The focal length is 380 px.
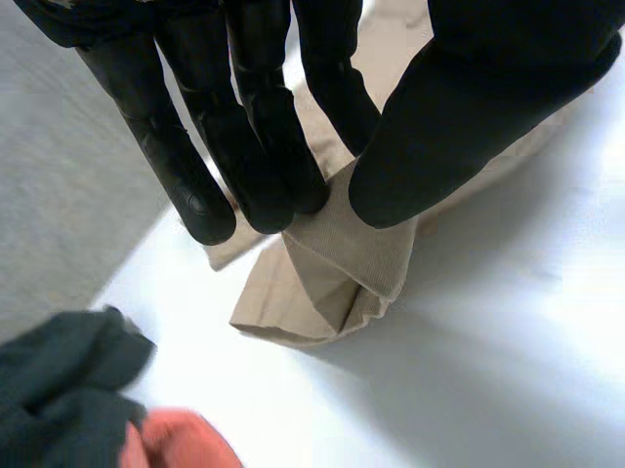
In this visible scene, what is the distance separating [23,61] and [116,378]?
52.1 centimetres

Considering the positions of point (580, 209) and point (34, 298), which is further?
point (34, 298)

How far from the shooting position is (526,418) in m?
0.198

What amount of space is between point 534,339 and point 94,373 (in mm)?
389

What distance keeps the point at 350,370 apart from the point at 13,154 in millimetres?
635

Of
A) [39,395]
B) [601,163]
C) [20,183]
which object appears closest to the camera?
[601,163]

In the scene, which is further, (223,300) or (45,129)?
(45,129)

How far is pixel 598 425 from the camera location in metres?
0.184

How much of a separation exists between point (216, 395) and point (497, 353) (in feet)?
0.700

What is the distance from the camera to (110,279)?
69.5cm

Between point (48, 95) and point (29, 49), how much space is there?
0.067m

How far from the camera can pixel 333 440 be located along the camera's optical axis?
0.236 m

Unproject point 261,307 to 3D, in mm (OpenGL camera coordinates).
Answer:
(-47, -63, -342)

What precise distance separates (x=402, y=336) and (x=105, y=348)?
1.032 feet

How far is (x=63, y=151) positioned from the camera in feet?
2.067

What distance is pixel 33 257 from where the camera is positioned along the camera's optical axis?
2.054ft

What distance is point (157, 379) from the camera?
372 millimetres

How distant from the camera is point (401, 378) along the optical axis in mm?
239

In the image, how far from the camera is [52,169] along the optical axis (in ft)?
2.048

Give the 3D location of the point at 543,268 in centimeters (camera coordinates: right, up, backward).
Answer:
(14.5, -2.0, -24.0)

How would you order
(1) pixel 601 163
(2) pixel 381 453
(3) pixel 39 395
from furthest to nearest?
1. (3) pixel 39 395
2. (1) pixel 601 163
3. (2) pixel 381 453

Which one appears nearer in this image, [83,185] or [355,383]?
[355,383]

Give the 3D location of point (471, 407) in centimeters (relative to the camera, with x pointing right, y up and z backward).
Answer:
(8.8, -9.5, -21.3)
